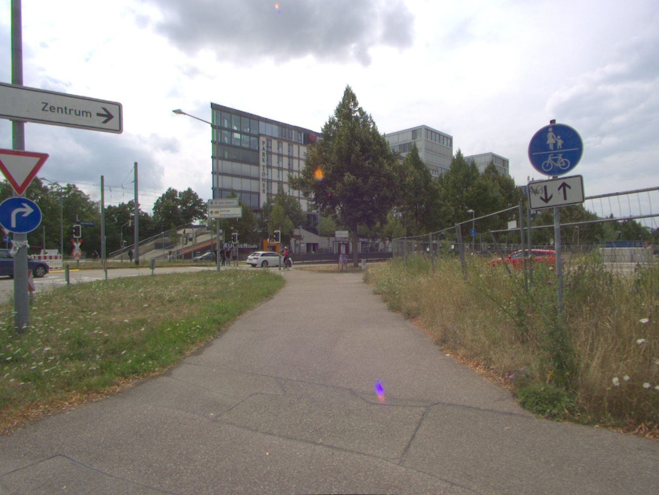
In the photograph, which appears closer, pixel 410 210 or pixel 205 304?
pixel 205 304

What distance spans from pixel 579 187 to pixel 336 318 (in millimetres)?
5494

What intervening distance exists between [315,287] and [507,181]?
46.3 m

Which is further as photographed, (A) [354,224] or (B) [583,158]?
(A) [354,224]

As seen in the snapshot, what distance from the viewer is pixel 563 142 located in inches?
193

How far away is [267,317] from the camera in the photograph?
9129 mm

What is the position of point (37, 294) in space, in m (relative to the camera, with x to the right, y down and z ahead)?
(-7.48, 1.16, 10.63)

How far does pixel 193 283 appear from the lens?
17.2 m

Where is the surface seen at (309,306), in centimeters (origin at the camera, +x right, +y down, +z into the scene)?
(-54, 152, 1093)

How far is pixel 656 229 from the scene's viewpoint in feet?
13.0

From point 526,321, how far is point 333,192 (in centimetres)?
2633

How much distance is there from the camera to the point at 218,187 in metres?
80.4

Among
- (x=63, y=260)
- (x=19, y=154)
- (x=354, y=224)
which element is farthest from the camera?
(x=354, y=224)

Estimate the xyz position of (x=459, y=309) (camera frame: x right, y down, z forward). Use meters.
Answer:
(2.29, 1.05, 7.02)

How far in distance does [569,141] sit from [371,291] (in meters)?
10.3

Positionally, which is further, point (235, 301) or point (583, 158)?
point (235, 301)

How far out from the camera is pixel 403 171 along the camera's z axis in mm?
32058

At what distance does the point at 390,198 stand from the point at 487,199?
2035 centimetres

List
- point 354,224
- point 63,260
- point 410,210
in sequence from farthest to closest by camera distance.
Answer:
point 410,210
point 354,224
point 63,260

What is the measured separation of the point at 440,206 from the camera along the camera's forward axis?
1623 inches

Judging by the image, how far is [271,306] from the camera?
11028mm

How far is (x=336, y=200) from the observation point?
3341 centimetres

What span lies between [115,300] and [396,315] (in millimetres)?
7820
